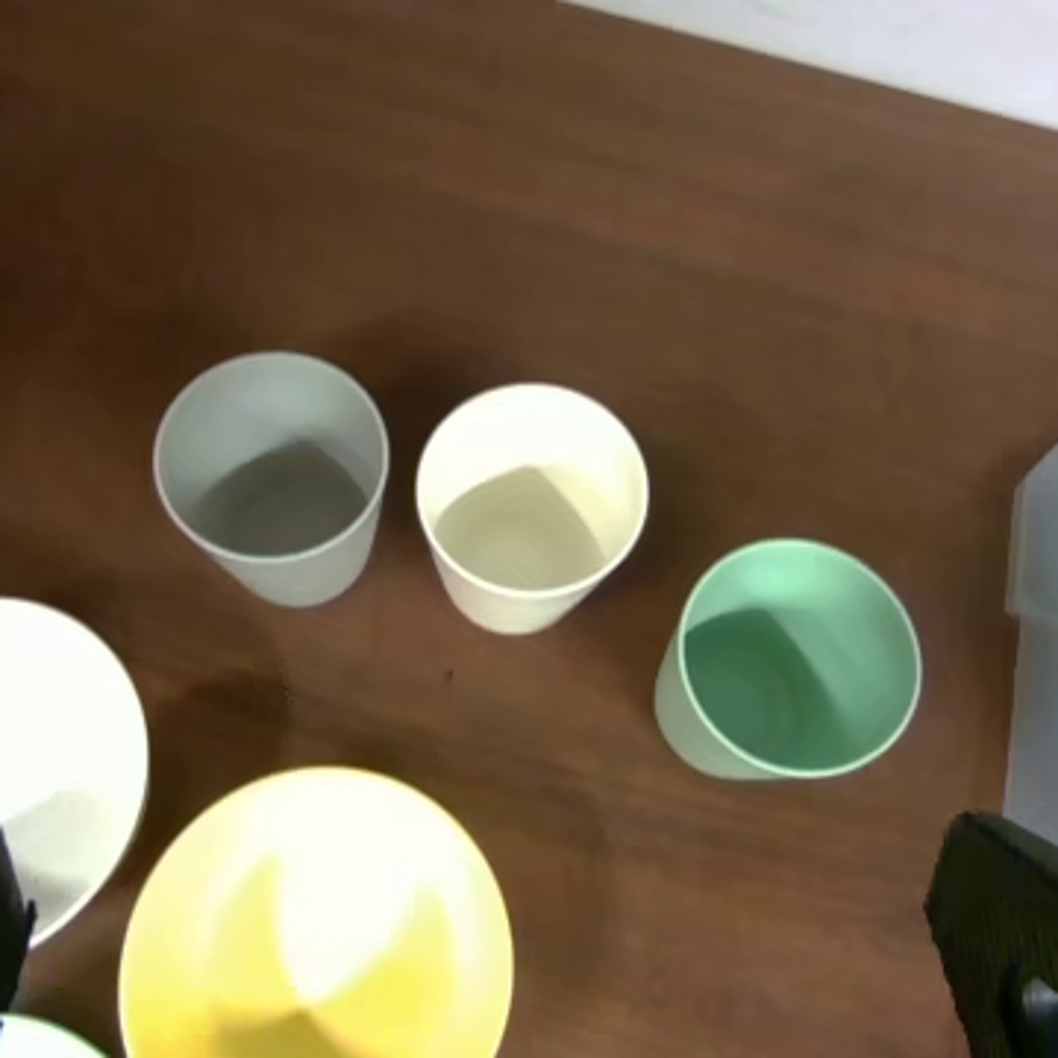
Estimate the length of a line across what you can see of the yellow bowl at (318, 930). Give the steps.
Actual size ≈ 11.8 cm
Edge pixels: (133, 912), (504, 912)
Apparent size = 504 - 133 = 371 px
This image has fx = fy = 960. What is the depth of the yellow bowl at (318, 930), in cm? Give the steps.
Distance from the camera = focal length × actual size / apparent size = 960 × 11.8 / 371 = 30.5 cm
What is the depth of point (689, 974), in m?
0.341
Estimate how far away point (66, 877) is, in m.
0.335
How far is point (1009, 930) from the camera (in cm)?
8.3
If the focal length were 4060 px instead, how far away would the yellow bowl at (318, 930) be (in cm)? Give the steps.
Distance from the camera = focal length × actual size / apparent size = 4060 × 11.8 / 371 = 129.1 cm
